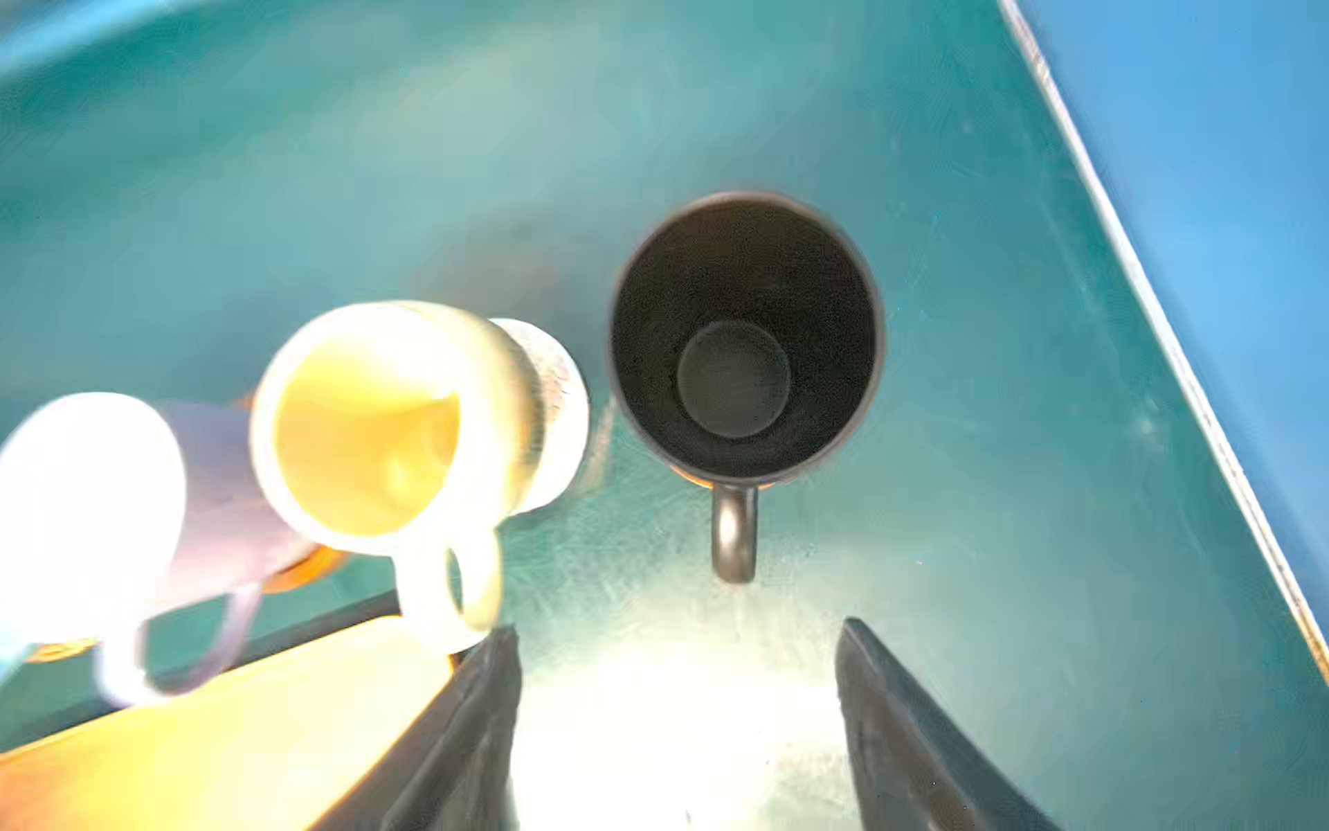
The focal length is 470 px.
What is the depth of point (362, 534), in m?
0.173
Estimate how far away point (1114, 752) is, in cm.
21.3
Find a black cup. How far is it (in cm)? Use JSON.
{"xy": [745, 330], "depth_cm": 24.5}
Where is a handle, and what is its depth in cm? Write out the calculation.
Position in the image: (731, 500)
Edges: (734, 487), (734, 583)
Size in the image = 583 - 487 = 96 px
Actual size ≈ 3.3 cm
Depth = focal length · actual size / size in the image = 470 · 3.3 / 96 = 16.2 cm
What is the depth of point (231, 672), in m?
0.259
